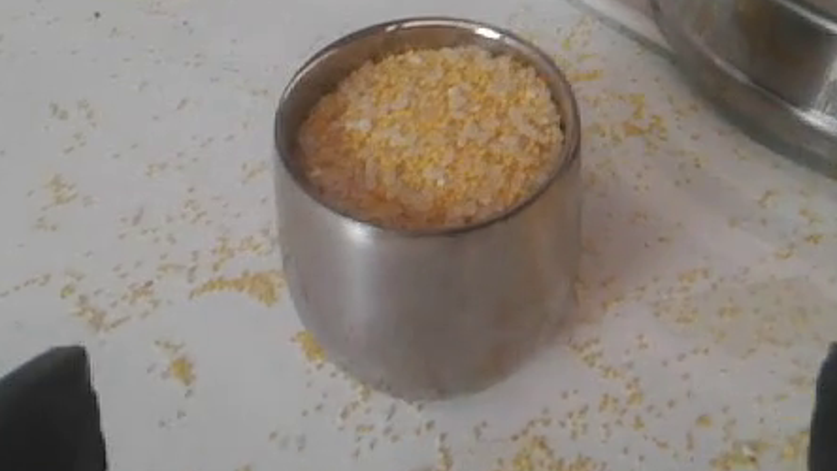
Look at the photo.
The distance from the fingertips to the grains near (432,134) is 0.094 metres.
